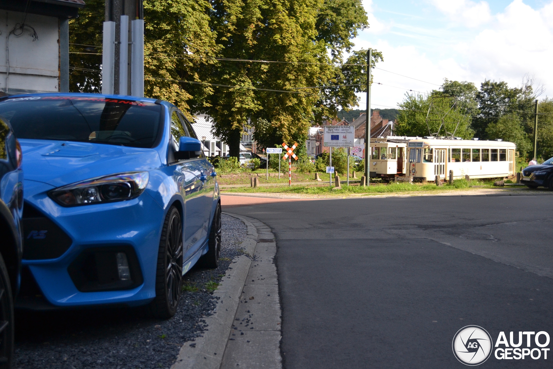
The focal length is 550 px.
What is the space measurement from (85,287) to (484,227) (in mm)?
9775

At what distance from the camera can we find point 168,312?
12.9ft

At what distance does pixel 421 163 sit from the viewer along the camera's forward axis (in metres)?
32.8

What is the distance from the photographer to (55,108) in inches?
182

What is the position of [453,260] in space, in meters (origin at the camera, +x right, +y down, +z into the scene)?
(2.39, 1.03, 7.39)

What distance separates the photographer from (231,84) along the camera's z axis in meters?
34.8

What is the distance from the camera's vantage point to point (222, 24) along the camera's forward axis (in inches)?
1384

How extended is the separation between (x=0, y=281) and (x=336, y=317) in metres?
2.94

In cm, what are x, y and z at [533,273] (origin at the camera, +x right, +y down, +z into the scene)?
(305, 106, 649)

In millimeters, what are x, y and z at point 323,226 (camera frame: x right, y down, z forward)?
(1034, 923, 11977)

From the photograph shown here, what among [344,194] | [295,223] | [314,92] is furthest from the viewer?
[314,92]

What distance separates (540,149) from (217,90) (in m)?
50.3

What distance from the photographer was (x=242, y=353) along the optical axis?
3.74 m

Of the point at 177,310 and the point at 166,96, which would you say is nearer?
the point at 177,310

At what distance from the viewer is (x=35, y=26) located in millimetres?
13336

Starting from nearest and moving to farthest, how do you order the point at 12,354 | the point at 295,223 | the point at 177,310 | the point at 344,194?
the point at 12,354, the point at 177,310, the point at 295,223, the point at 344,194

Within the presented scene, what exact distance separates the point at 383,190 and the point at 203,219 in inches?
838

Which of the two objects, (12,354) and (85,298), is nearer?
(12,354)

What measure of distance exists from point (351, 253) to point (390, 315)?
3.45 m

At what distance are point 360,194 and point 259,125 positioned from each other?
1698cm

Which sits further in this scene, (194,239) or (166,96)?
(166,96)

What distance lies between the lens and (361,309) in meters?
4.82

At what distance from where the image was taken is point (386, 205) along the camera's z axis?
1734 cm
